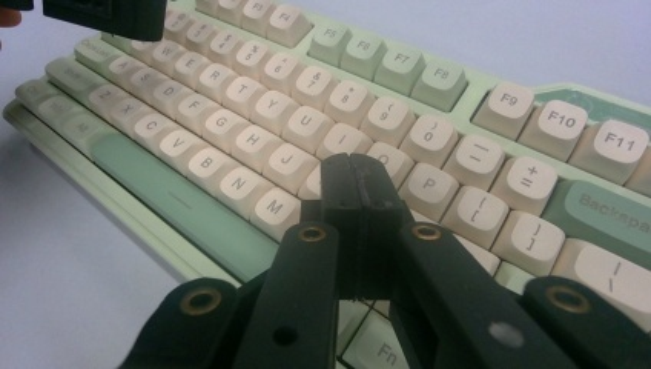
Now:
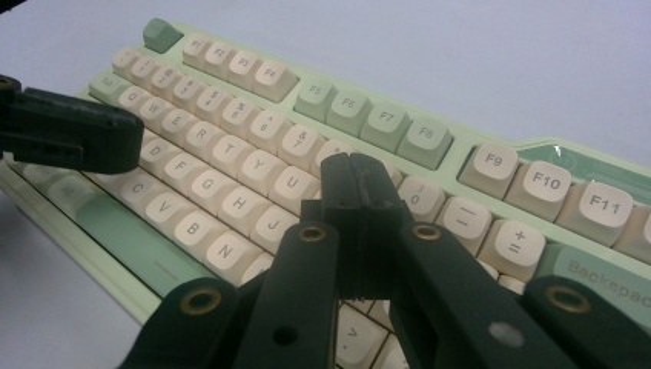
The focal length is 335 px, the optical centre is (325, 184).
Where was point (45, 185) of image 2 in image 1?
[59, 123]
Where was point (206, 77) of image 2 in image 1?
[219, 23]
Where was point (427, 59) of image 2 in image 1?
[442, 15]
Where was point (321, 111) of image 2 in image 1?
[336, 55]
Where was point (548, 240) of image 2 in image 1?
[560, 178]
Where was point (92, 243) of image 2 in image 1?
[107, 178]
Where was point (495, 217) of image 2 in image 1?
[507, 156]
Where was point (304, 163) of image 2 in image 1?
[318, 103]
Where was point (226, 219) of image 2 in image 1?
[239, 155]
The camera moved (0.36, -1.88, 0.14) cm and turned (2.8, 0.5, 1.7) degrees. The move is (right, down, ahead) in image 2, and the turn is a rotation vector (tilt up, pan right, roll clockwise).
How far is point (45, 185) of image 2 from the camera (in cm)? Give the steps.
In image 1: (59, 123)
Lens distortion: small
Corrected for the turn = (59, 123) rotated by (-2.8, -0.5, -1.7) degrees = (55, 147)
Parallax in y = 147 − 185 = -38 px
Pixels from centre = 147 − 184 = -37 px
Depth = (focal length × move down − pixels from centre × move ahead) / parallax = (335 × (-1.88) − (-37) × 0.14) / (-38) = (-629.8 − (-5.18)) / (-38) = -624.62 / (-38) = 16.4 cm
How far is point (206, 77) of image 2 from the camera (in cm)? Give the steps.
In image 1: (219, 23)
Lens distortion: small
Corrected for the turn = (219, 23) rotated by (-2.8, -0.5, -1.7) degrees = (214, 45)
Parallax in y = 45 − 77 = -32 px
Pixels from centre = 45 − 184 = -139 px
Depth = (focal length × move down − pixels from centre × move ahead) / parallax = (335 × (-1.88) − (-139) × 0.14) / (-32) = (-629.8 − (-19.46)) / (-32) = -610.34 / (-32) = 19.1 cm
